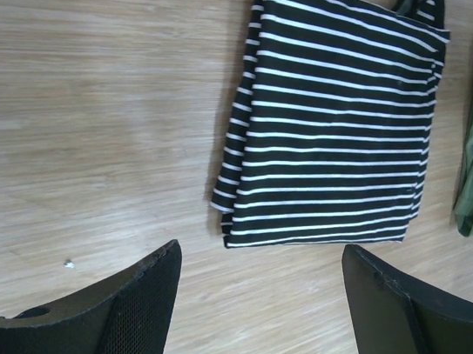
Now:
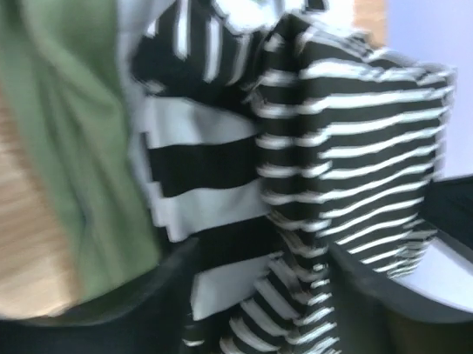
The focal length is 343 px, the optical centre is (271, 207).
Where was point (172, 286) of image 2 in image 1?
on the gripper
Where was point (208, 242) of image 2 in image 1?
moved
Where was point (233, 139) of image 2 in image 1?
out of view
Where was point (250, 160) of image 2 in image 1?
out of view
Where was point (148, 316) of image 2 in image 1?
on the gripper
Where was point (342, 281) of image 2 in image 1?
on the gripper
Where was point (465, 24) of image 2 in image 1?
out of view
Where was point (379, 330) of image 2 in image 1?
on the gripper
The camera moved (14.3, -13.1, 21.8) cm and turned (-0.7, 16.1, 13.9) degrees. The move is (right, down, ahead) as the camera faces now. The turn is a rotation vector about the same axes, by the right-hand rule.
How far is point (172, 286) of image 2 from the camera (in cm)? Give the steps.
In image 1: it moves with the camera, so can't triangulate
Depth ≈ 10.1 cm
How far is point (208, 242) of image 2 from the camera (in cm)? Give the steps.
In image 1: it moved, so can't triangulate
Depth ≈ 14.2 cm
